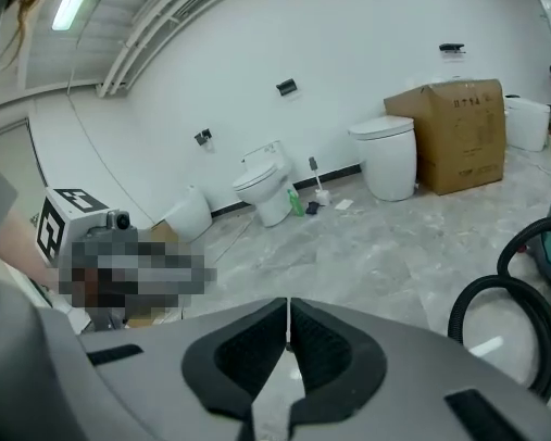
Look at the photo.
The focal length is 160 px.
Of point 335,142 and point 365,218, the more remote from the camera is point 335,142.
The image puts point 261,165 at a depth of 1.4 metres.
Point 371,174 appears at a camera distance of 1.0 metres.
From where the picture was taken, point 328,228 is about 1.0 metres away.
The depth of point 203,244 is 1.7 metres.
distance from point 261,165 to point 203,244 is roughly 1.0 metres
